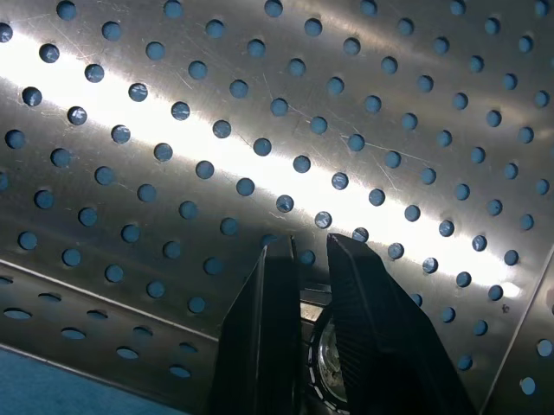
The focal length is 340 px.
distance from camera to the surface at (194, 170) - 5 inches.
deeper of the surface at (292, 231) and the metal roller located at (325, 359) - The surface at (292, 231).
the surface at (312, 175) camera range - 5 inches.
more distant: the surface at (279, 254) or the surface at (491, 129) - The surface at (491, 129).
camera range to the surface at (262, 258) - 3 inches.
